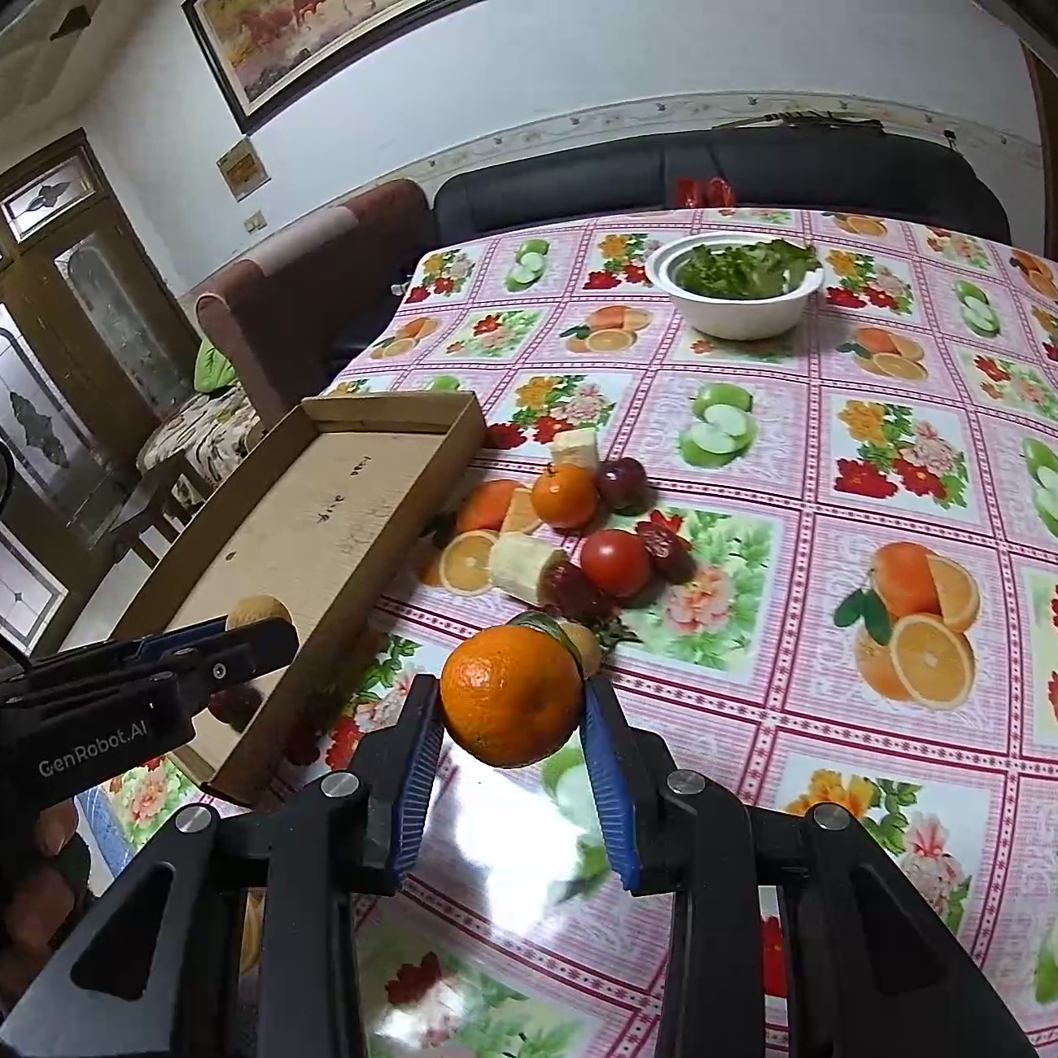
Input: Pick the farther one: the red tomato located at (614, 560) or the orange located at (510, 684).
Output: red tomato
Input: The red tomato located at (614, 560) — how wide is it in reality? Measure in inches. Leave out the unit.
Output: 1
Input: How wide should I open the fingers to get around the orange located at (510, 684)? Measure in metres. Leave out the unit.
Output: 0.03
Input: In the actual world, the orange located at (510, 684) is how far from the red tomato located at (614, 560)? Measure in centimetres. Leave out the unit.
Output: 13
